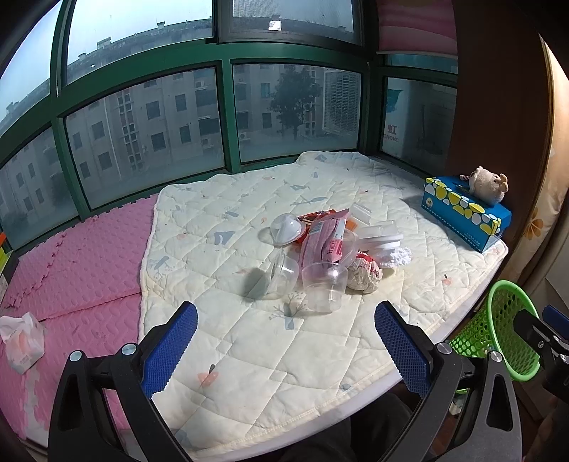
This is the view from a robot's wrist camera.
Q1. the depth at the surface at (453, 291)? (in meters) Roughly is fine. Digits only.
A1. 0.28

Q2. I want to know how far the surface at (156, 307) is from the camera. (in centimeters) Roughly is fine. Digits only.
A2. 28

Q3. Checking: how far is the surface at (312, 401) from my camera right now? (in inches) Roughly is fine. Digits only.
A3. 7

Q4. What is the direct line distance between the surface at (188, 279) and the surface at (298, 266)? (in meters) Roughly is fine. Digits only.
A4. 0.18

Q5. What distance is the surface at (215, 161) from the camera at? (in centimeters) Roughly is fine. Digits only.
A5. 72

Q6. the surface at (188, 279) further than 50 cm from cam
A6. Nope.

